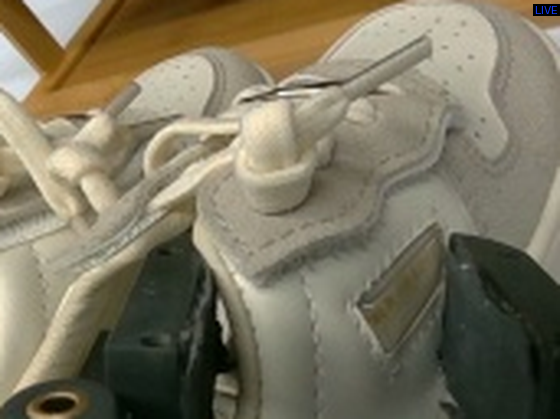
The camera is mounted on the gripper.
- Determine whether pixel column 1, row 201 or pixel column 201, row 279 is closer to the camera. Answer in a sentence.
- Pixel column 201, row 279 sits closer.
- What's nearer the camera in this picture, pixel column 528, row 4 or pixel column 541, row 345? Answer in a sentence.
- Pixel column 541, row 345 sits closer.
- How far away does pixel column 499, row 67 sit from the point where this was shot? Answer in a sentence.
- Its depth is about 0.153 m.
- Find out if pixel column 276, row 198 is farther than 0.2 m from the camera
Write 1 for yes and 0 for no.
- 0
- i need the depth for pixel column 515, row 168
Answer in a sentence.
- Pixel column 515, row 168 sits about 0.133 m away.
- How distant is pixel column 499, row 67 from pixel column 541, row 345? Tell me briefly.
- 0.095 m or so.
